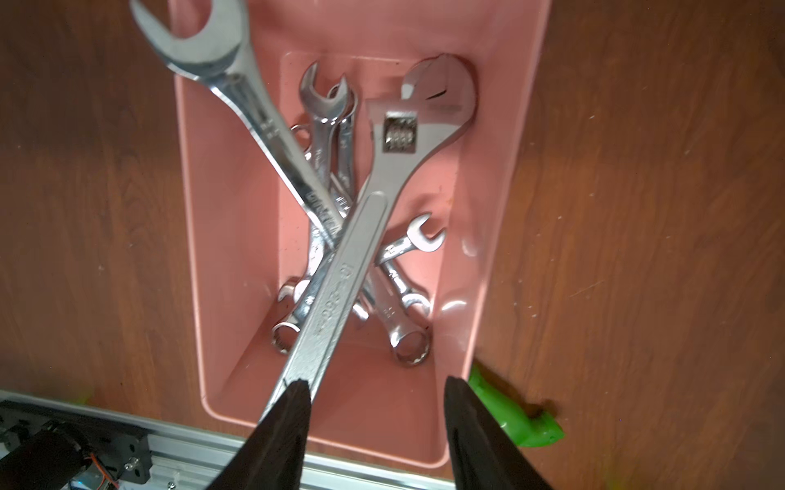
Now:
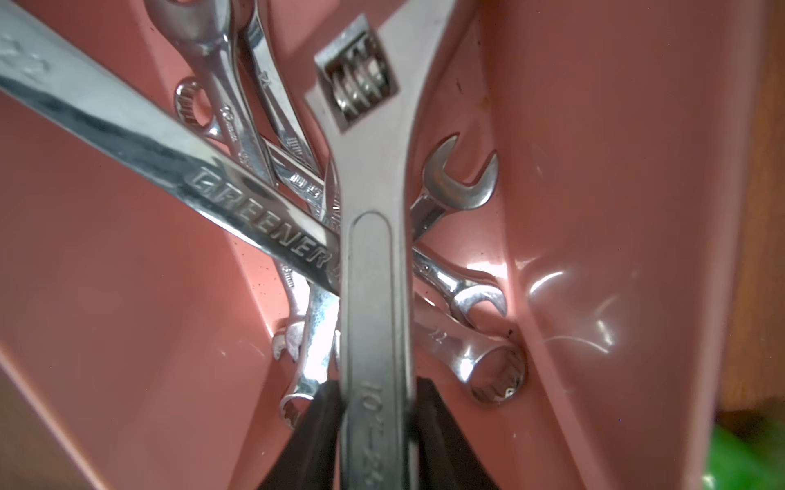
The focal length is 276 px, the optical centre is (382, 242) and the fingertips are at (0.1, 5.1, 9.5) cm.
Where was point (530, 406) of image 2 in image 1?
[424, 372]
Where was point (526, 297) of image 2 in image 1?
[440, 310]
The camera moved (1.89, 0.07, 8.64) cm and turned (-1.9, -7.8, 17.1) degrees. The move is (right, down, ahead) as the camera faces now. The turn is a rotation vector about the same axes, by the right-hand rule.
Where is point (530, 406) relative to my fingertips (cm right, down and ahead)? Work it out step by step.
Match in image 1: (424, 372)
Lens distortion: small
Corrected for the turn = (424, 372) rotated by (1.9, 7.8, -17.1) degrees = (499, 342)
Shift in y = 342 - 406 = -64 px
Pixels from centre = 342 - 242 = 100 px
Depth = (focal length * move down - pixels from centre * move ahead) / shift = (276 * 0.07 - 100 * 8.64) / (-64) = (19.32 - 864) / (-64) = -844.68 / (-64) = 13.2 cm
Right of the camera: about 7.1 cm
Down from the camera: about 7.4 cm
Offset = (right, down, depth) - fingertips = (7.1, 7.4, 13.2) - (0.1, 5.1, 9.5) = (7.0, 2.3, 3.7) cm
If I closed now, would that point be between the fingertips? no
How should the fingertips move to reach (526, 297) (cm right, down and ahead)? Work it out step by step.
Match in image 1: (440, 310)
Lens distortion: small, but non-square pixels can throw off triangulation
Estimated depth: about 12.2 cm
Right of the camera = (x - centre x) * depth / focal length = (526 - 382) * 12.2 / 276 = 6.4 cm
Down from the camera = (y - centre y) * depth / focal length = (297 - 242) * 12.2 / 276 = 2.4 cm
Offset = (right, down, depth) - fingertips = (6.4, 2.4, 12.2) - (0.1, 5.1, 9.5) = (6.3, -2.7, 2.7) cm
If I closed now, would that point be between the fingertips? no
